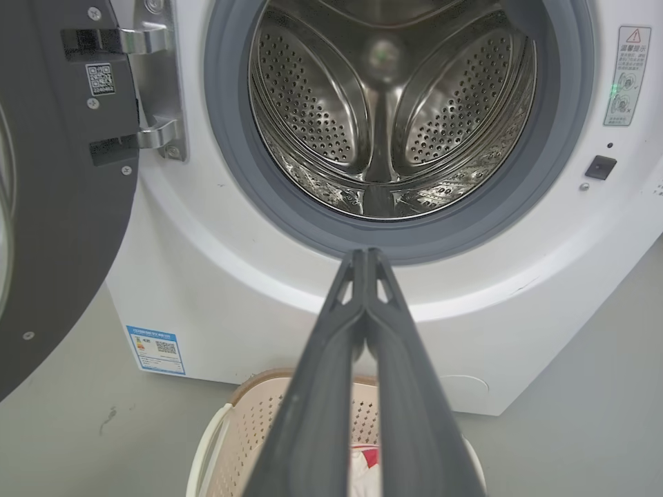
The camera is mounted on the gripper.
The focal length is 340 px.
- more remote of point x=202, y=375 and point x=457, y=244: point x=202, y=375
- range point x=569, y=203 to point x=403, y=67: 424 millimeters
- point x=569, y=203 observed depth: 327 millimeters
- lens-to-point x=492, y=85 distance: 614 millimeters
- point x=403, y=67 camera distance: 612 millimeters
